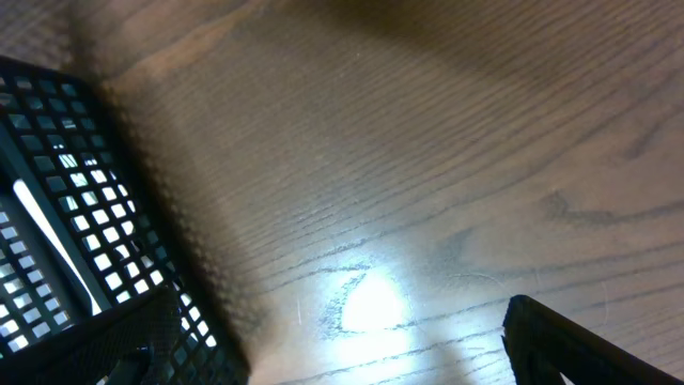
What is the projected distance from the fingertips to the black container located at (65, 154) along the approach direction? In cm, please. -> Approximately 11.4 cm.
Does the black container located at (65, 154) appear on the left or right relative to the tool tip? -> Hmm, left.
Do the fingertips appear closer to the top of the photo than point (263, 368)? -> Yes.
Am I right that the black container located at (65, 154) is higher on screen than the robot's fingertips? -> Yes.
